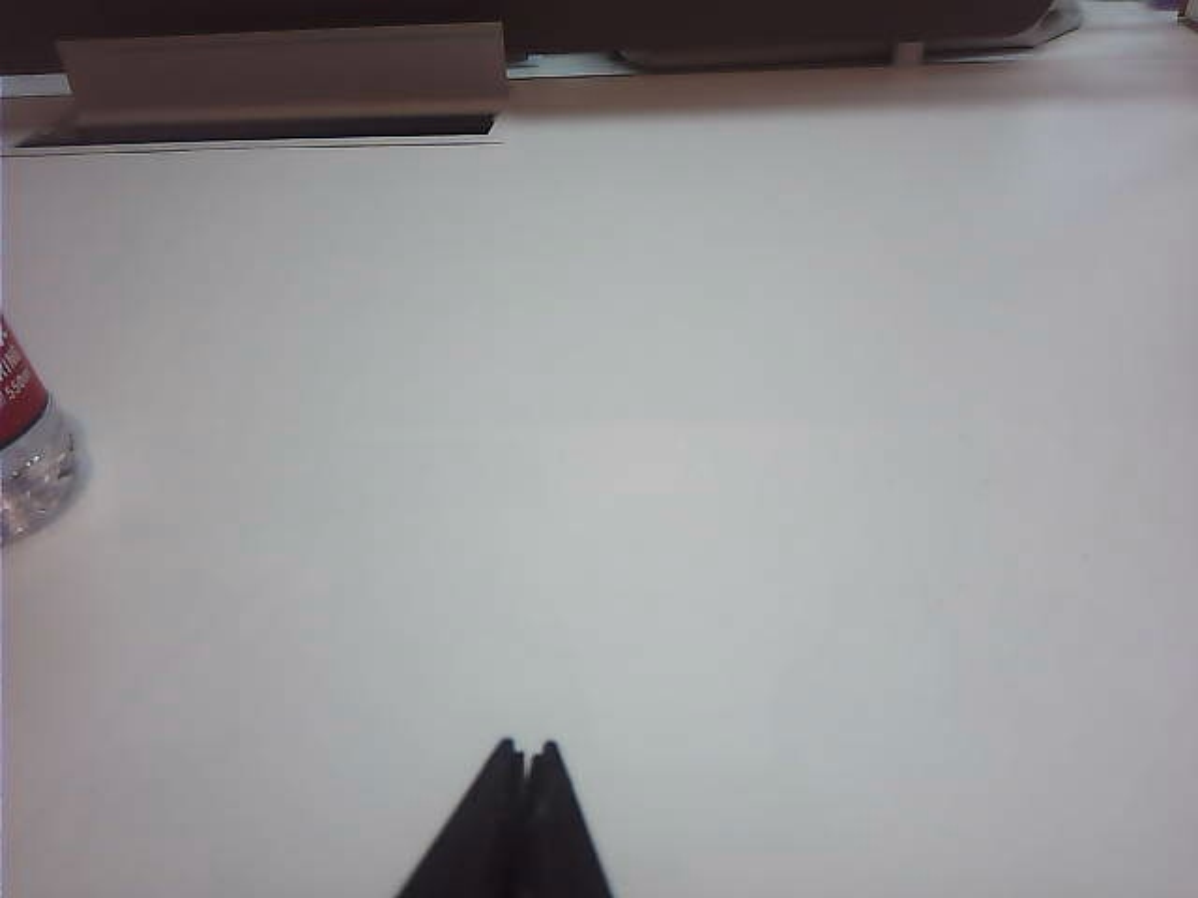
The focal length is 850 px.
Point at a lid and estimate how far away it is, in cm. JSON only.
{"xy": [281, 79], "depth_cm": 68.4}
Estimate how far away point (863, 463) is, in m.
0.309
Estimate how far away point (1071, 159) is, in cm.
51.7
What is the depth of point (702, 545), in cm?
28.1
